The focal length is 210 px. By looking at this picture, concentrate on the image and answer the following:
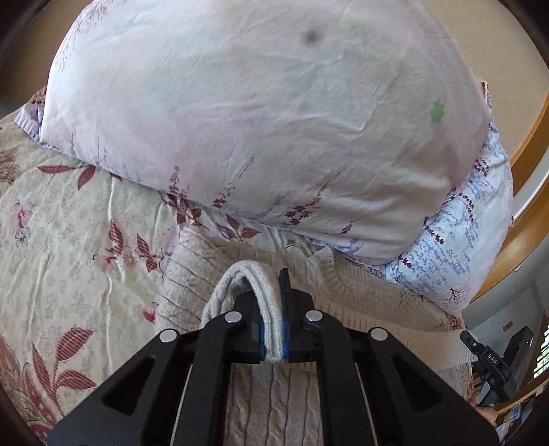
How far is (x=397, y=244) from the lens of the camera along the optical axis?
0.238 metres

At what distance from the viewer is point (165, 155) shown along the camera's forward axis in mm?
122

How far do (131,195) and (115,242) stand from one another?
4.7cm

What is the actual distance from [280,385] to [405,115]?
203 millimetres

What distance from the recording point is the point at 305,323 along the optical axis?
0.249ft

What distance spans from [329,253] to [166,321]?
17.8cm

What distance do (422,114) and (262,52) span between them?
12.7 cm

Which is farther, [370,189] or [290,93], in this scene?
[370,189]

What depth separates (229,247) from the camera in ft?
0.540

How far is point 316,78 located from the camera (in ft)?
0.320

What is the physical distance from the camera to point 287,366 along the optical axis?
116 millimetres

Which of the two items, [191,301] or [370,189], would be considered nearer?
[191,301]

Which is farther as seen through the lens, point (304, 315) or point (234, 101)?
point (234, 101)

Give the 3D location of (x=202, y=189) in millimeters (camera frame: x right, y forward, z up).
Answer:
(-53, 150, 26)

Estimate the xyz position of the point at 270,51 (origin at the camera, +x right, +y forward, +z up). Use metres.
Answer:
(-0.002, 0.087, 0.094)

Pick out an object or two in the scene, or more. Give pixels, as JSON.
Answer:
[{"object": "cream cable-knit sweater", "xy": [360, 295]}]

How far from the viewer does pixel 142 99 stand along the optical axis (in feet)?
0.308

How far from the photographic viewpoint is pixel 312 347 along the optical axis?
2.63 inches
